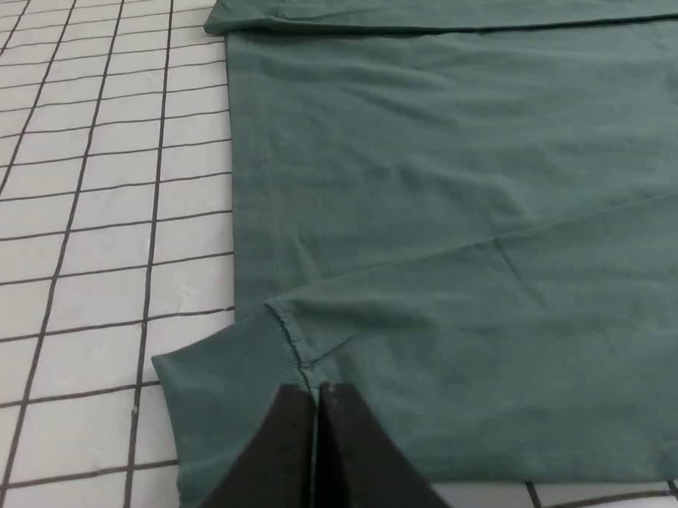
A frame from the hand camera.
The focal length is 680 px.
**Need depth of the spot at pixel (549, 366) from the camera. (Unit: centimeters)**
About 28.6 cm.

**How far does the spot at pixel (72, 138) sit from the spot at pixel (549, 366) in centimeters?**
About 33.5 cm.

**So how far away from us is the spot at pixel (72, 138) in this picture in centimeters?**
About 44.8 cm.

